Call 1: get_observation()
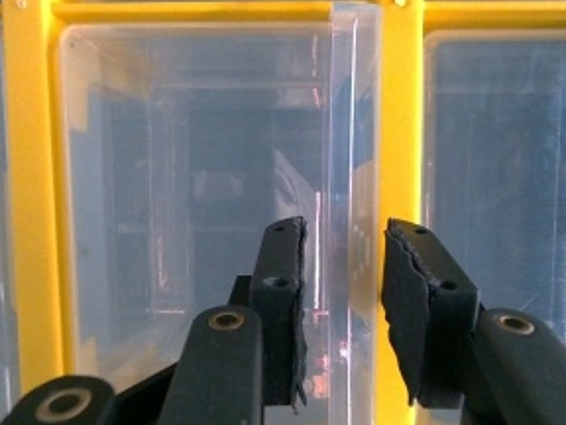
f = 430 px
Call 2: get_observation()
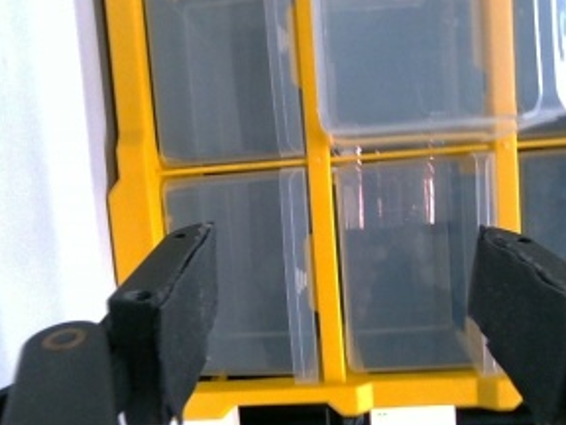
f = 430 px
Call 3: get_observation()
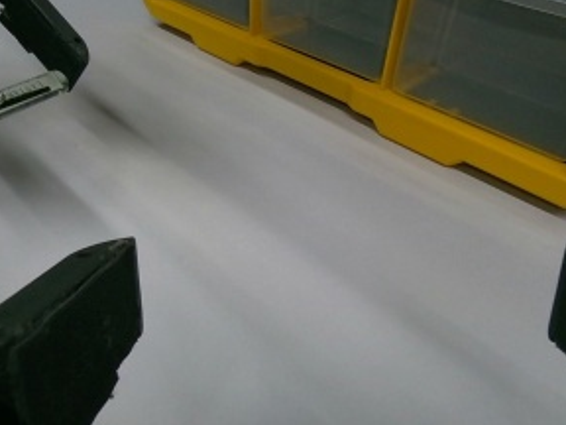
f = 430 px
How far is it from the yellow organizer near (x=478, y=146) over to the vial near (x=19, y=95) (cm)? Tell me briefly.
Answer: Best guess: 22.3 cm.
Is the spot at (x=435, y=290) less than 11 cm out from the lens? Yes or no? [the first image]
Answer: Yes
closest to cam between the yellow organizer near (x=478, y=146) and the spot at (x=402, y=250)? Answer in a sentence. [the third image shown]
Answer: The spot at (x=402, y=250) is nearer the lens.
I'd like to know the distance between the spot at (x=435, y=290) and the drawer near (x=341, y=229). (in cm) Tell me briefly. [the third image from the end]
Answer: About 3.2 cm, straight-line.
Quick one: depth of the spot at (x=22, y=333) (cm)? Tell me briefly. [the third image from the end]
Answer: Around 11.7 cm.
